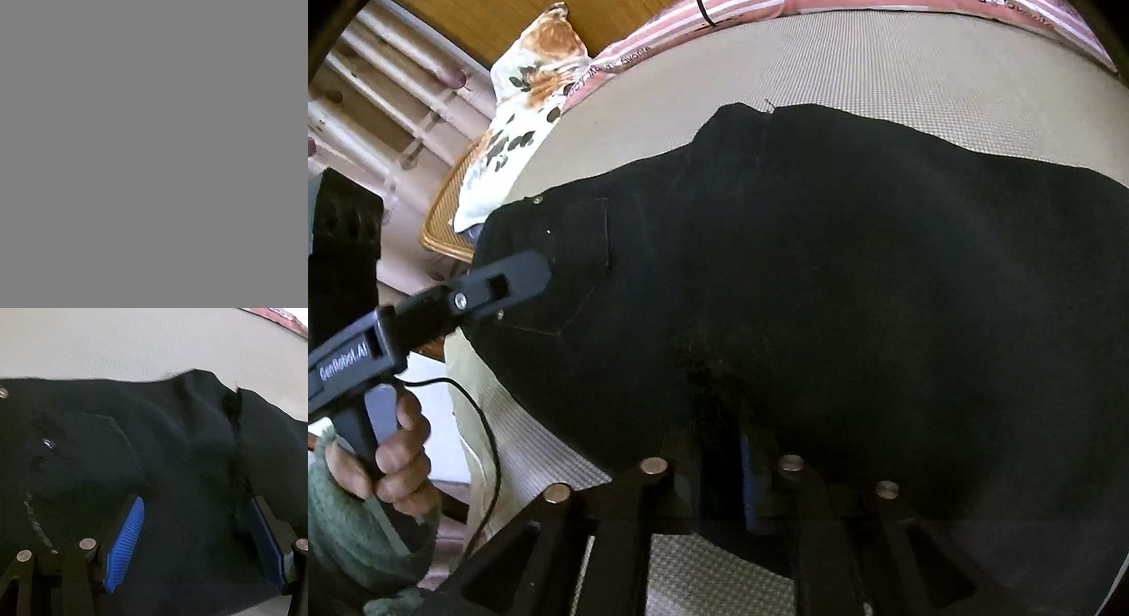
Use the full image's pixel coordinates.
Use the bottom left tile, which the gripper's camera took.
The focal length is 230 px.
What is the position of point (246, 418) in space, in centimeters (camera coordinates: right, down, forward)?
(10.0, -4.7, 23.0)

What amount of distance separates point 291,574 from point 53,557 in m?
0.088

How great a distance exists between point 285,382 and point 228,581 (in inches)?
12.48

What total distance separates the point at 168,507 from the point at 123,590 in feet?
0.249

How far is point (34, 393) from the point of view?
0.178m

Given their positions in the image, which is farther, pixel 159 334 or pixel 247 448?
pixel 159 334

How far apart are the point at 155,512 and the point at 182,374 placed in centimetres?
14.7

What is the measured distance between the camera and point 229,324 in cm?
33.1

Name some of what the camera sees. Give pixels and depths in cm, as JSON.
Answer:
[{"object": "beige bed", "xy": [118, 331], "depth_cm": 25.1}]

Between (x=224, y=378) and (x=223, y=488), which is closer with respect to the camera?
(x=223, y=488)

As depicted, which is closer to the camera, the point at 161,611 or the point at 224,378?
the point at 161,611

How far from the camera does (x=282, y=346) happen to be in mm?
363

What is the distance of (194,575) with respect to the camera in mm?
166

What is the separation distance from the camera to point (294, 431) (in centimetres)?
25.0

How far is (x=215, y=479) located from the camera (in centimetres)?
20.3

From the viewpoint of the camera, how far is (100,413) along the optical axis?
19.2cm

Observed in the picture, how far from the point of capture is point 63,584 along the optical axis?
0.061m

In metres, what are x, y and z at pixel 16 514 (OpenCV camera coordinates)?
(-0.102, 0.041, 0.142)
